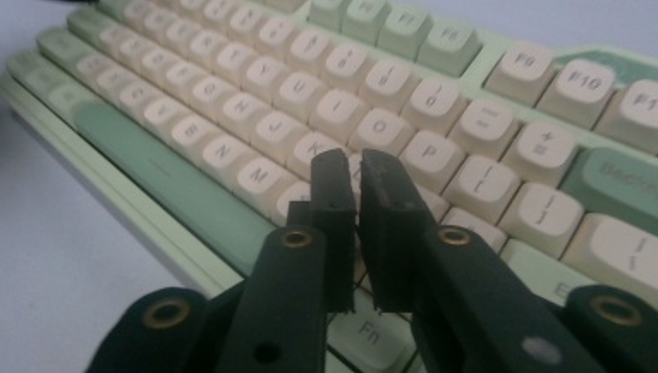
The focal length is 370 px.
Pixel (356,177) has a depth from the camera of 11.8 cm.
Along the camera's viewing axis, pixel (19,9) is 26.5 cm out.
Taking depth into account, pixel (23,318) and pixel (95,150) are 7.0 cm apart.
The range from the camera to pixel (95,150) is 15.4 cm.
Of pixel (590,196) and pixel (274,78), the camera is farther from pixel (274,78).
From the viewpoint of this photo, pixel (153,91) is 15.6 cm away.
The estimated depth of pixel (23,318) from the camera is 14.2 cm.
